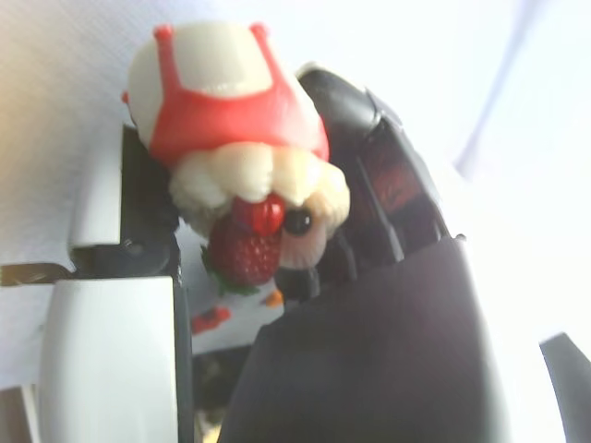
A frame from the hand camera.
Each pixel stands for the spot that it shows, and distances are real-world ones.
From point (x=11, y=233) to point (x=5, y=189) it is 0.035 m.
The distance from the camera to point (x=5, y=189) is 0.139 m.
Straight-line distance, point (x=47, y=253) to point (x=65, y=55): 0.132 m.
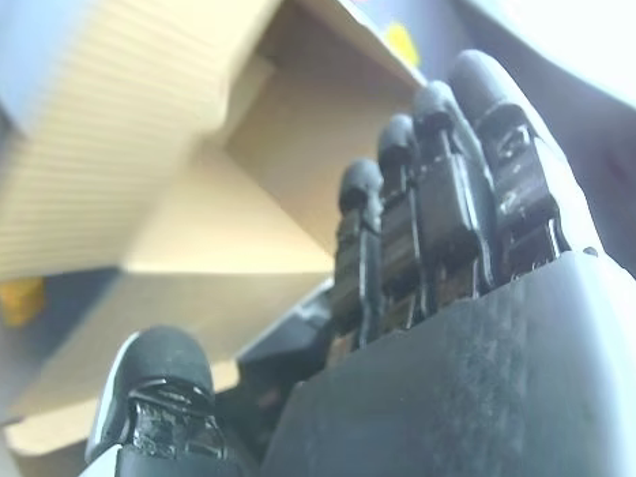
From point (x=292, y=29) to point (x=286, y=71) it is 0.032 m.
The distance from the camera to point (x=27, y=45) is 0.249 m.
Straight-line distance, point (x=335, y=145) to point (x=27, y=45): 0.195 m.
